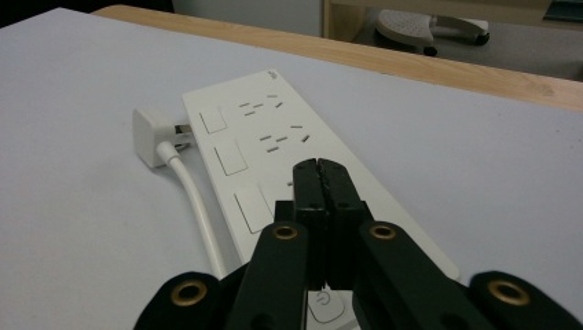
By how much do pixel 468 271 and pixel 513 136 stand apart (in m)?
0.126

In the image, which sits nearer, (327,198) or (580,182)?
(327,198)

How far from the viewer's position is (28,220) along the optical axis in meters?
0.192

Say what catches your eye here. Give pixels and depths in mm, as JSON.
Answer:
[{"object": "strip", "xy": [275, 147], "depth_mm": 191}, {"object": "plug", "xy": [150, 136], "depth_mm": 201}]

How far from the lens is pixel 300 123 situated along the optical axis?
207 millimetres

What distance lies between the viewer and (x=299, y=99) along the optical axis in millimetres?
228

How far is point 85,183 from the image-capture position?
0.213 meters

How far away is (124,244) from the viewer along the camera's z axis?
17.6 cm

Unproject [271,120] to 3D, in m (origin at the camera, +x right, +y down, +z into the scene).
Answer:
(-0.014, -0.031, 0.211)

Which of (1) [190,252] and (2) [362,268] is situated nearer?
(2) [362,268]

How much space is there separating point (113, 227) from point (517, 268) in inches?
9.06

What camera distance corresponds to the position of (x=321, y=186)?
0.089 meters

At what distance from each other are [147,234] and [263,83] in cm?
14.3

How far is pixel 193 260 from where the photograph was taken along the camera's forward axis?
167 millimetres

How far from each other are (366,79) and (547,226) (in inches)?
7.25

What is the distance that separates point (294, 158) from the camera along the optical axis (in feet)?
0.600

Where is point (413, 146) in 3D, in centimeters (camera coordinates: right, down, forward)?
(9.0, -1.4, 22.1)

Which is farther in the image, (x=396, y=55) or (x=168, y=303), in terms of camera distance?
(x=396, y=55)
